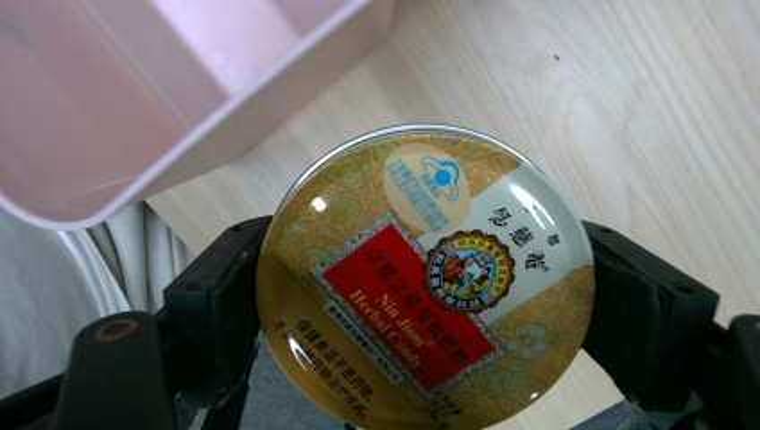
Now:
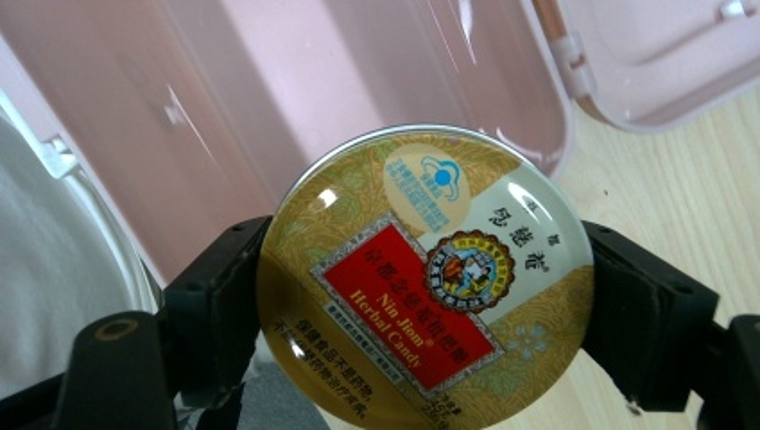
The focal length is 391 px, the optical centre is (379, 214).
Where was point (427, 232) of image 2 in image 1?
moved
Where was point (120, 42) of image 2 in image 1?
out of view
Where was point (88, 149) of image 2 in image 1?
out of view
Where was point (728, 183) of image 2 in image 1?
[699, 17]
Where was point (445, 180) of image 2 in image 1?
moved
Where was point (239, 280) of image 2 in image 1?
on the gripper
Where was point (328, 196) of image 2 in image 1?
moved
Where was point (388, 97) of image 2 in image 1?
out of view
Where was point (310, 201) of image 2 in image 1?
moved
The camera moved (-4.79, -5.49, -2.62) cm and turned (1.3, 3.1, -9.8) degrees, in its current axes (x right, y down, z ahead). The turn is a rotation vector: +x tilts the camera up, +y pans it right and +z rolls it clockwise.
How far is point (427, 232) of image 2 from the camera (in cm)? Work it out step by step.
Match in image 1: it moved, so can't triangulate
Depth ≈ 6.7 cm
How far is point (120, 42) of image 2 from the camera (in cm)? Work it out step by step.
Match in image 1: out of view, so can't triangulate
Depth ≈ 23.6 cm
